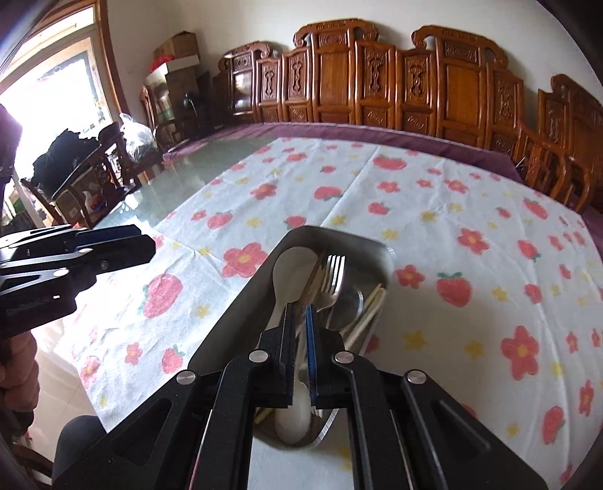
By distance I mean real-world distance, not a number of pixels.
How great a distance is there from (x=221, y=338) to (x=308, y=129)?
1.166 meters

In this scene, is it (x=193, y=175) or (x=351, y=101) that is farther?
(x=351, y=101)

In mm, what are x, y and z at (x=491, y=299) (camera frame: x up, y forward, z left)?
(-55, 209, -234)

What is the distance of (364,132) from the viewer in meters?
0.979

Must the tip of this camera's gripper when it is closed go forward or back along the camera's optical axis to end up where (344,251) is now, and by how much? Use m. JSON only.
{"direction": "forward", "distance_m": 0.127}

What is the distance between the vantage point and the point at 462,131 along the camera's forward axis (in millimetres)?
811

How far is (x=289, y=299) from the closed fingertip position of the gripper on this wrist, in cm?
11.1

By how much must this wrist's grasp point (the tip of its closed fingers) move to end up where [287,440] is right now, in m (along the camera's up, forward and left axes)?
(-0.123, 0.023, 0.012)

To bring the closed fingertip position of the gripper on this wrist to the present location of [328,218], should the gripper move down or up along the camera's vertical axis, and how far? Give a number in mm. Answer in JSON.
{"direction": "up", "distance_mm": 93}

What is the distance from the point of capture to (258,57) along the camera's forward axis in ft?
3.705

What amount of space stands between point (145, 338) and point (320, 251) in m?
0.253

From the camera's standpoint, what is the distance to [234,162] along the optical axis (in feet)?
1.966

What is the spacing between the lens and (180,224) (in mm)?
412

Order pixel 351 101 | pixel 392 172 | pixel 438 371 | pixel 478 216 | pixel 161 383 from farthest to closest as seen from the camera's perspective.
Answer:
1. pixel 351 101
2. pixel 392 172
3. pixel 478 216
4. pixel 161 383
5. pixel 438 371

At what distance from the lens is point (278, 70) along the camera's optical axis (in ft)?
3.724

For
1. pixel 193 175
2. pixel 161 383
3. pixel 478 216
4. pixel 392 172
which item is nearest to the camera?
pixel 161 383

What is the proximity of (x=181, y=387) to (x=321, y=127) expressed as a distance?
1283mm

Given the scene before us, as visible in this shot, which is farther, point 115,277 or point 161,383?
point 115,277

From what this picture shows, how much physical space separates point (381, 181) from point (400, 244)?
0.582ft

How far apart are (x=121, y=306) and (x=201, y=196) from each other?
29.6cm

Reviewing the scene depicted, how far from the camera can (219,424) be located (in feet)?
0.156

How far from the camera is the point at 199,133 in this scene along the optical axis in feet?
4.811

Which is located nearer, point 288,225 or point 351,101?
point 288,225

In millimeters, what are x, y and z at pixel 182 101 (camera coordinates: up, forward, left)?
(1192, 1345, 911)

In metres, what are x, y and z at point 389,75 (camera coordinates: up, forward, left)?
(0.913, 0.859, -0.454)

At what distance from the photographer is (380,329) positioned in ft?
0.717

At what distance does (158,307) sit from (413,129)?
1250mm
